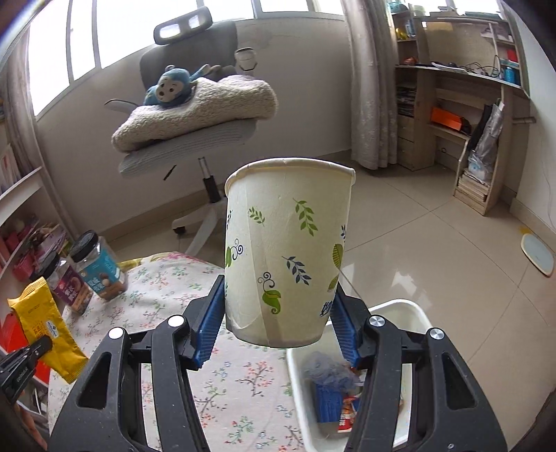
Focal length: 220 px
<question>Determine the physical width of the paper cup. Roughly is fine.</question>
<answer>The paper cup: about 5 cm.</answer>
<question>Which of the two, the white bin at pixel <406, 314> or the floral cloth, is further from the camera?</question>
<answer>I think the white bin.</answer>
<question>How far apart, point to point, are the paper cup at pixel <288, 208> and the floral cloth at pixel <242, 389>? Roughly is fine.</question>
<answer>29 cm</answer>
